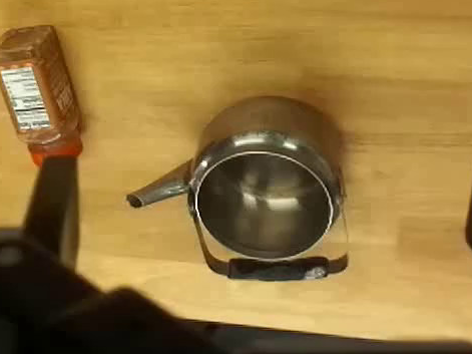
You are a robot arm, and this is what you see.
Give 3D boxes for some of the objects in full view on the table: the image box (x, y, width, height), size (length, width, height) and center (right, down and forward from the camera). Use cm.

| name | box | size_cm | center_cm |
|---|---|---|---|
| metal kettle | [127, 96, 220, 184] | [17.1, 15.1, 7.9] | [0.4, 2.3, 58.2] |

